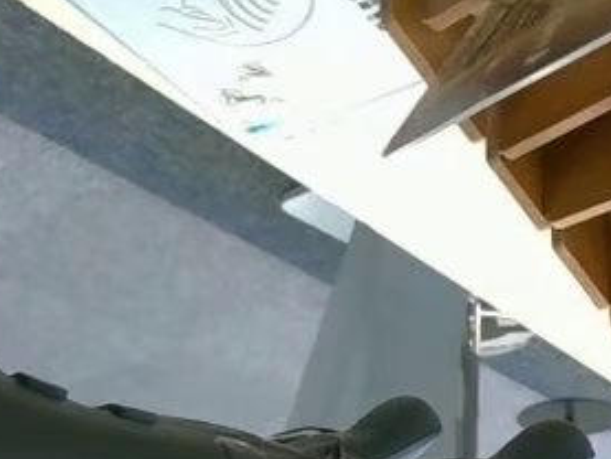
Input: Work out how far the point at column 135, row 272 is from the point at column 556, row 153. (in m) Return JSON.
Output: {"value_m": 1.74}
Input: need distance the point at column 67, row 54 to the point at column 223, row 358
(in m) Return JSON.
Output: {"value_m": 0.97}
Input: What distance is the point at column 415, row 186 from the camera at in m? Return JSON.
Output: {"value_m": 0.36}
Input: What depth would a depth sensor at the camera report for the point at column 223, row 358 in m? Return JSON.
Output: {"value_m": 2.22}
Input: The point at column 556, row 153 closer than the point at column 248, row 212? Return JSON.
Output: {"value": true}
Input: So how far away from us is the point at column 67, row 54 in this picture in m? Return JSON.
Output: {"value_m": 1.41}
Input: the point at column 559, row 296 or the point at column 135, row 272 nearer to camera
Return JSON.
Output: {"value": "point at column 559, row 296"}
